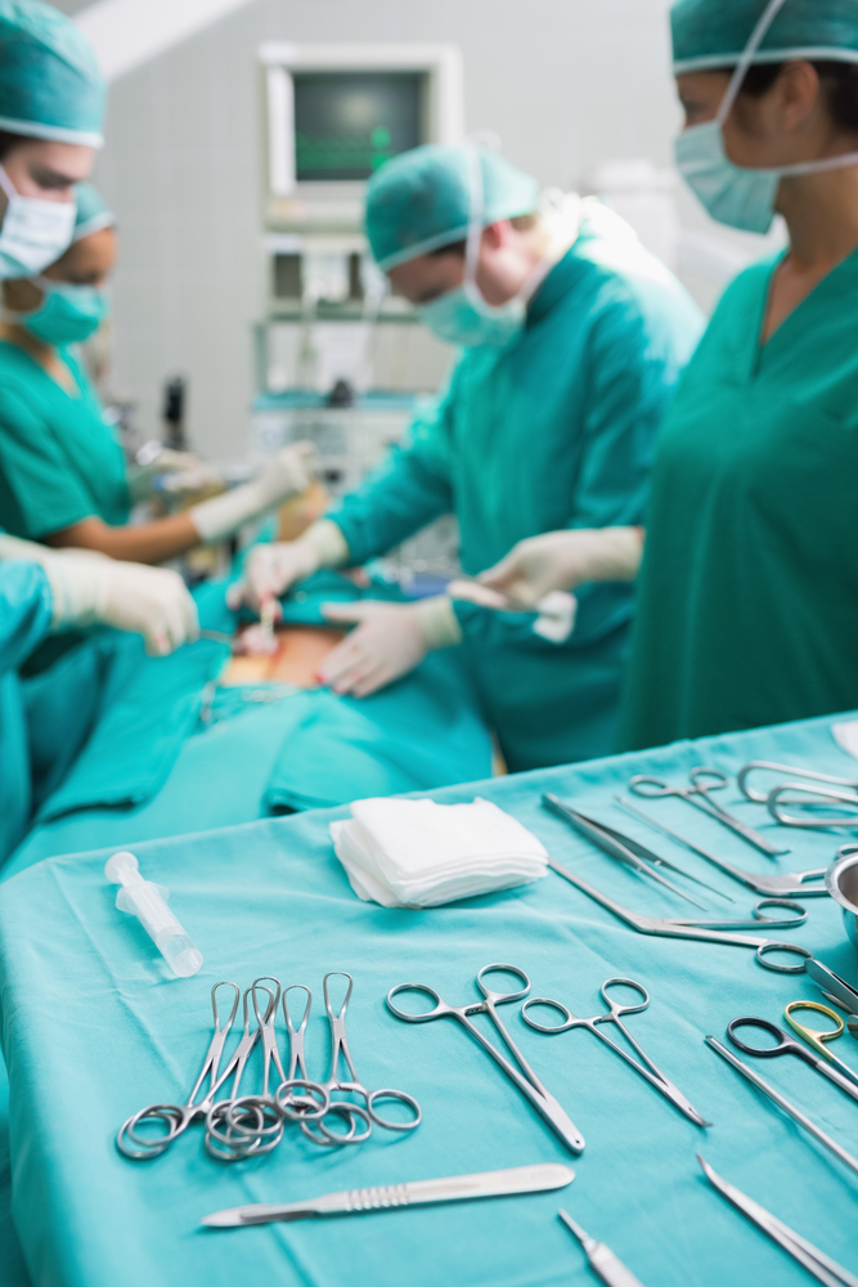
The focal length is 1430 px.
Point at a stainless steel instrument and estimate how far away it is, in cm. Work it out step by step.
Location: (401, 1196)
Endpoints: (201, 1222), (574, 1173)
Apparent size = sqrt((574 - 201)**2 + (1222 - 1173)**2) = 376 px
Physical size ~ 16.7 cm
Distance = focal length * physical size / apparent size = 1430 * 16.7 / 376 = 63.5 cm
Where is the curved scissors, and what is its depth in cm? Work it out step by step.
Location: (501, 1059)
Endpoints: (426, 985), (583, 1149)
Apparent size = sqrt((583 - 426)**2 + (1149 - 985)**2) = 227 px
Physical size ~ 11.0 cm
Distance = focal length * physical size / apparent size = 1430 * 11.0 / 227 = 69.3 cm
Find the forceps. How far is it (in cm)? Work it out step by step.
Location: (737, 873)
Endpoints: (614, 798), (825, 896)
Apparent size = sqrt((825 - 614)**2 + (896 - 798)**2) = 233 px
Physical size ~ 13.8 cm
Distance = focal length * physical size / apparent size = 1430 * 13.8 / 233 = 84.7 cm
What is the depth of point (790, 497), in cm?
115.1
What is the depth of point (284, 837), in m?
0.898
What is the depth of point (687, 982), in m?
0.770
